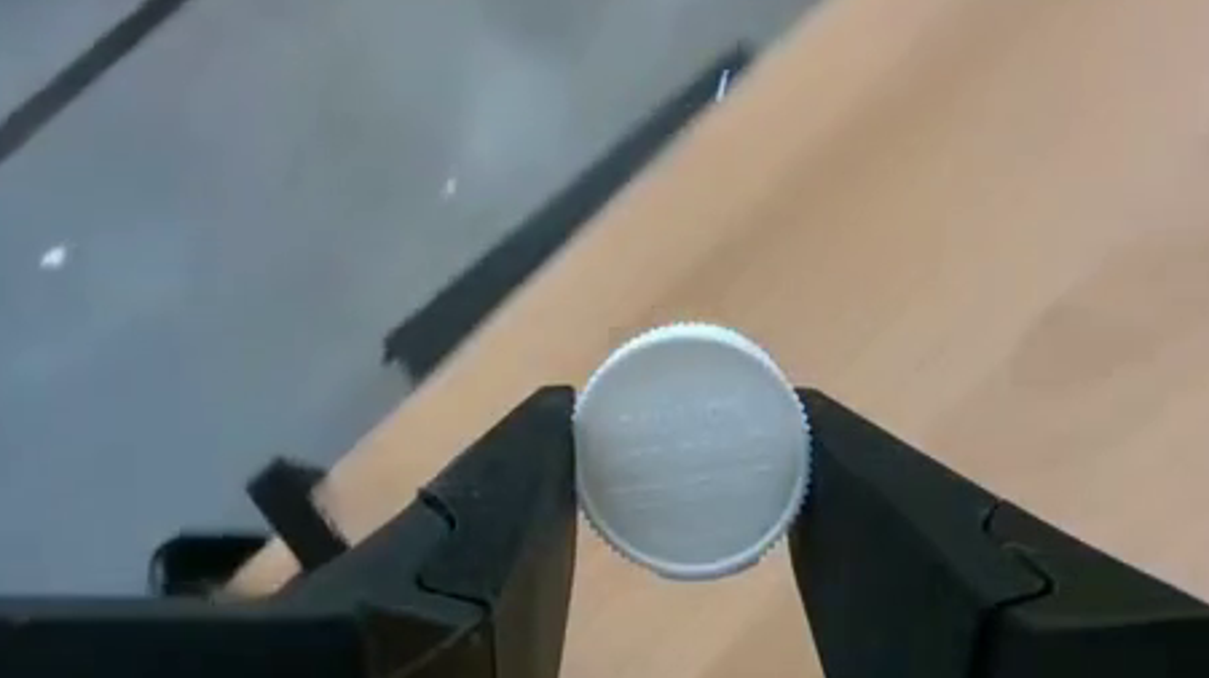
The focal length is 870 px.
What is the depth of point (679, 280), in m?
0.27
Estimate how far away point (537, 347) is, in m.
0.27
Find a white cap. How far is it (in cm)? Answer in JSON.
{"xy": [690, 416], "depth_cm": 9.6}
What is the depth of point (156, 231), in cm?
147.6
